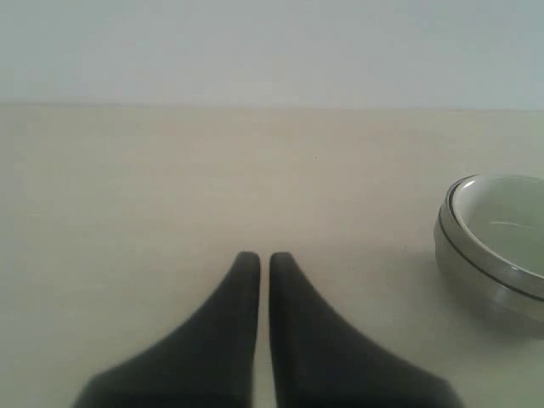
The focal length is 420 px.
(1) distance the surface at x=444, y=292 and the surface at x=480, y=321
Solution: approx 0.035 meters
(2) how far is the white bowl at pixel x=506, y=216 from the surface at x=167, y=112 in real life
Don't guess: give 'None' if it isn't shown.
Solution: Around 0.487 meters.
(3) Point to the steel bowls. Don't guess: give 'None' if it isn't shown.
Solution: x=476, y=268
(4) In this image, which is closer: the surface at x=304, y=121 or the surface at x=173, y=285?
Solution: The surface at x=173, y=285 is closer.
